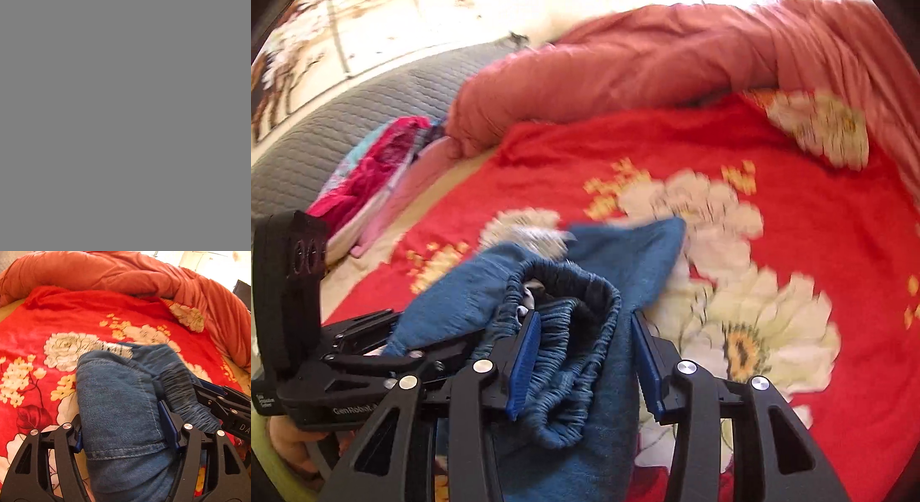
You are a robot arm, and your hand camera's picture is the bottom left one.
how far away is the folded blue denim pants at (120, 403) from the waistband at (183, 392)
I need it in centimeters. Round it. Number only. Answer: 7
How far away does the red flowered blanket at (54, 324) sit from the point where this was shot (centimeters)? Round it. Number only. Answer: 23
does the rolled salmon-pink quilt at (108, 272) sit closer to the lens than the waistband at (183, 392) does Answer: no
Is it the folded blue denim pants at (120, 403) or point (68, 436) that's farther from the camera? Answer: folded blue denim pants at (120, 403)
